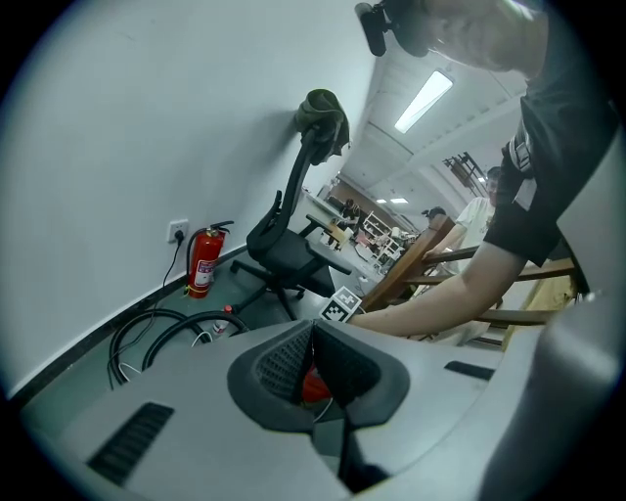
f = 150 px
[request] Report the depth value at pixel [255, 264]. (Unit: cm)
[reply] 136.9 cm
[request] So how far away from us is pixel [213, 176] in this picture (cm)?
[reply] 52.4 cm
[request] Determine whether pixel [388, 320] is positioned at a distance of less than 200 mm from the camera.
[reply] no
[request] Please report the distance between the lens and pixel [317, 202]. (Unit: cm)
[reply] 142.0 cm
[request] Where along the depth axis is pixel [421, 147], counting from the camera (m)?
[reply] 2.074 m
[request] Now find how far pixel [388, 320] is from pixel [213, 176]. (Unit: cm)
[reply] 79.9 cm
